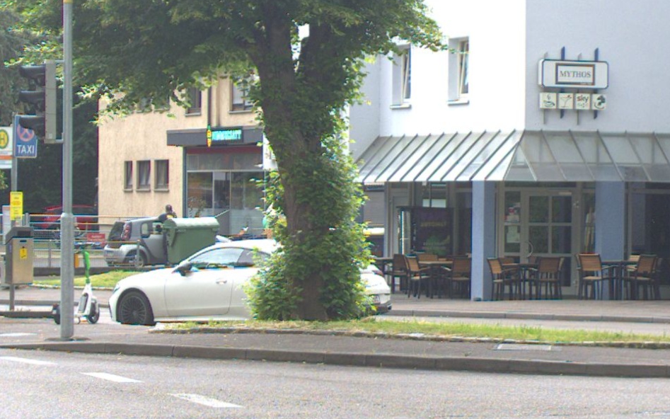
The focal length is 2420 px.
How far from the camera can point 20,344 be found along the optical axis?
2871cm

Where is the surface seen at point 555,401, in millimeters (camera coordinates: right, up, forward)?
(1851, -1603, 20372)

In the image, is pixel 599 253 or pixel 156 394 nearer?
pixel 156 394

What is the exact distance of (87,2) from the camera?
99.2 ft

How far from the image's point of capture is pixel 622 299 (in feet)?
151

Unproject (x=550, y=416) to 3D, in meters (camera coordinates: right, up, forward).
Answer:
(1.69, -1.62, 19.04)

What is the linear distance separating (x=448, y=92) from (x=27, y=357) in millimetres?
26750

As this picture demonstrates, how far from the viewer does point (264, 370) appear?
23976 mm

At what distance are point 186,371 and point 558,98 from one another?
2511cm

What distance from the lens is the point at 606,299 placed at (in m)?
46.2

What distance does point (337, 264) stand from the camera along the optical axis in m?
30.2

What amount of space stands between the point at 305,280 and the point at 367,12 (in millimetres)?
3505

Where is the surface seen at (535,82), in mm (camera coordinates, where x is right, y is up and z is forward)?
(3982, 2498, 48129)

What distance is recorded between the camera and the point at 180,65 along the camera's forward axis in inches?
1191

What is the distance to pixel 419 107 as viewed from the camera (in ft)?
174

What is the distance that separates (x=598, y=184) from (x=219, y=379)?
30.4 m

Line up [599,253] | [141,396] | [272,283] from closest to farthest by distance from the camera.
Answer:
[141,396] → [272,283] → [599,253]

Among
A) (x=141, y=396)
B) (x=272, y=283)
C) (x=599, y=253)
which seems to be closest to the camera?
(x=141, y=396)

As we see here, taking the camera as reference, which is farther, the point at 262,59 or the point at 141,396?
the point at 262,59

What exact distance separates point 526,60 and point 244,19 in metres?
19.4

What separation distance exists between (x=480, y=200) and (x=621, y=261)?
8.84 metres

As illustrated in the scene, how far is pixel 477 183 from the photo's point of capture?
180ft
